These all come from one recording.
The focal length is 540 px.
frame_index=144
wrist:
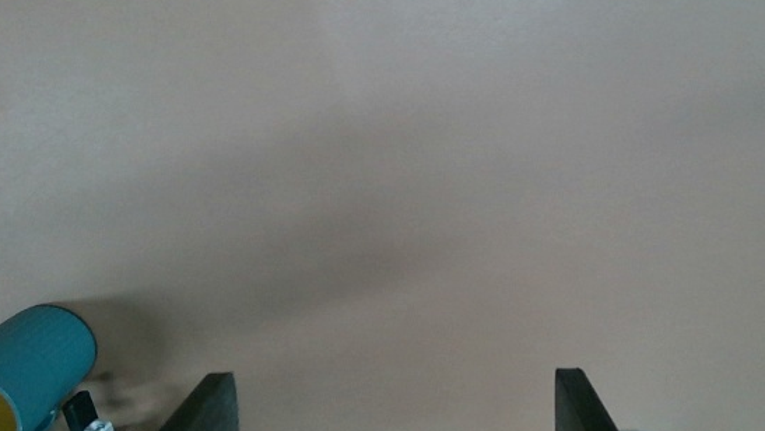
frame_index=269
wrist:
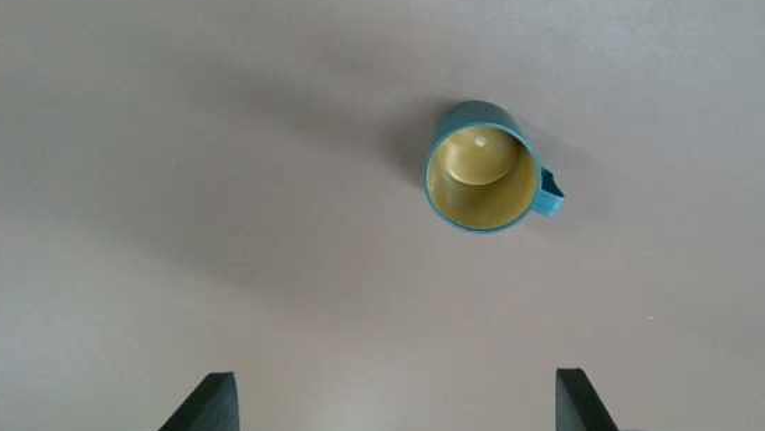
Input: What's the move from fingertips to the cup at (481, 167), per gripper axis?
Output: right: 2.2 inches, up: 1.5 inches, forward: 12.0 inches
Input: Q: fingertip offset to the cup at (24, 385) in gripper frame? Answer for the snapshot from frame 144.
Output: left: 11.0 inches, down: 4.3 inches, forward: 8.3 inches
